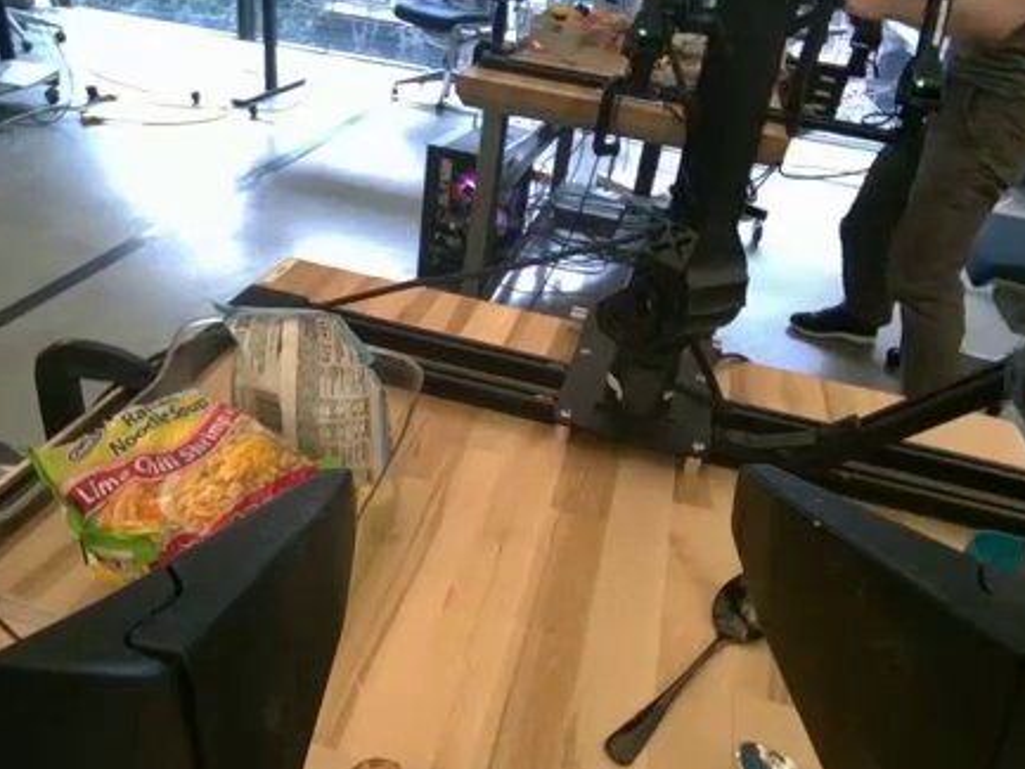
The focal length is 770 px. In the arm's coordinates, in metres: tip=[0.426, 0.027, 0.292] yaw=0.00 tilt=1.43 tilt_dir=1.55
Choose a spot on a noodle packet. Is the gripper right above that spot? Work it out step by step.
Noodle packet: pixel (181, 467)
Spot straight below the gripper: below the picture
Error right in the picture ≈ -0.158 m
Error up in the picture ≈ 0.253 m
Picture right, in the arm's axes = (cos(yaw), sin(yaw)) = (cos(0.00), sin(0.00)) = (1.000, 0.000)
Picture up, in the arm's axes = (-sin(yaw), cos(yaw)) = (0.000, 1.000)
Move = error right × picture right + error up × picture up = -0.158 × (1.000, 0.000) + 0.253 × (0.000, 1.000) = (-0.158, 0.253) m
Goal = tip + move = (0.426, 0.027) + (-0.158, 0.253) = (0.268, 0.280) m
Length of the move = √((-0.158)² + 0.253²) = 0.298 m
Lined up (within 0.02 m)? 0.298 ≥ 0.02, so no
